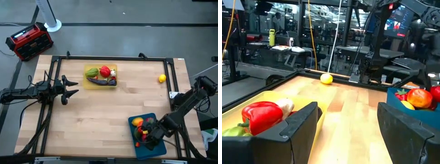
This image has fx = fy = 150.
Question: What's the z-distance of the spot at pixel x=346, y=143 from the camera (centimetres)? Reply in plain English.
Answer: Roughly 35.2 cm from the viewpoint.

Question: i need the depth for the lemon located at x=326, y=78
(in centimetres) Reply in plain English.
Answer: Roughly 72.8 cm from the viewpoint.

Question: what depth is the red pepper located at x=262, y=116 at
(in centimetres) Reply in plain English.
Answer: Maybe 30.3 cm.

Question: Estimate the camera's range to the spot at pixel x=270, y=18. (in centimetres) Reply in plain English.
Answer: Estimated at 340.1 cm.

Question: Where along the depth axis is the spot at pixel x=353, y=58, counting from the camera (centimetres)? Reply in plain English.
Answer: Roughly 113.0 cm from the viewpoint.

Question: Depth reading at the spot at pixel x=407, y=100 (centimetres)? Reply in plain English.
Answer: I'd say 50.0 cm.

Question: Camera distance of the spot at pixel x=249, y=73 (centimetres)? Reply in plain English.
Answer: The camera is 316.0 cm from the spot at pixel x=249, y=73.

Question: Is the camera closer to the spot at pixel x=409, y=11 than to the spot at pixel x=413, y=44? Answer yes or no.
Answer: yes

